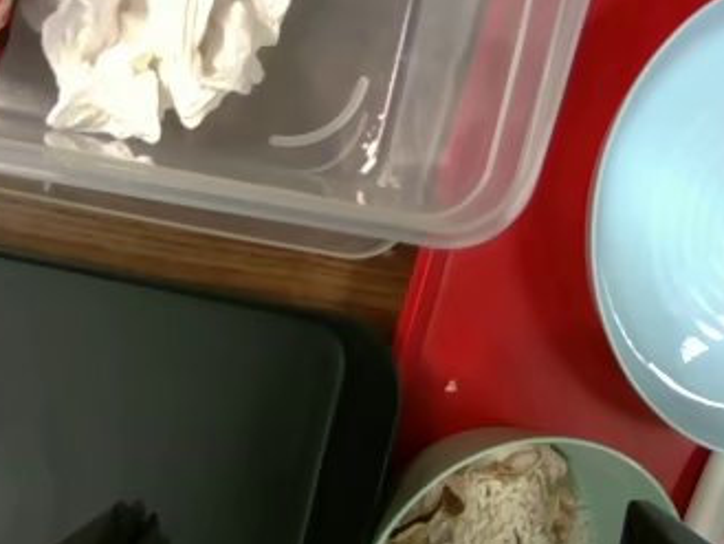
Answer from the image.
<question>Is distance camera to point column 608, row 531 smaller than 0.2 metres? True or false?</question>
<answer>false</answer>
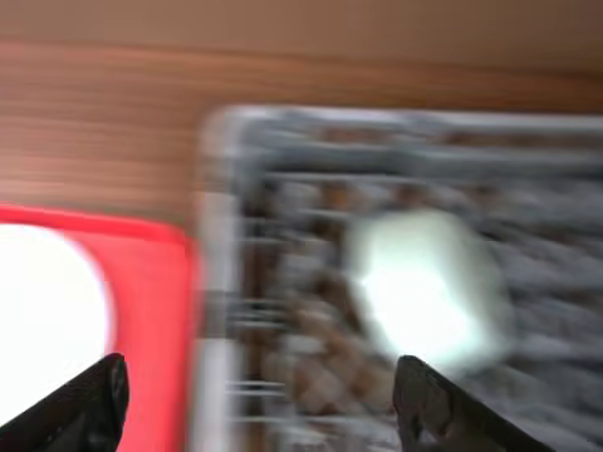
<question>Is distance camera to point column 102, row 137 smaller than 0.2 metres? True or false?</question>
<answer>false</answer>
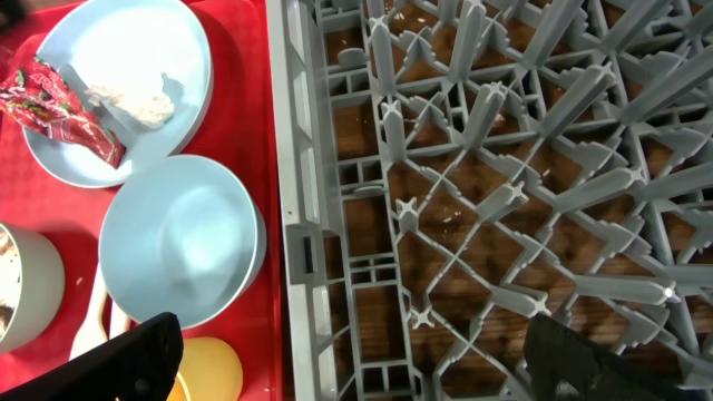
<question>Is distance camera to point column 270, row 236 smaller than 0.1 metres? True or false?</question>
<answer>false</answer>
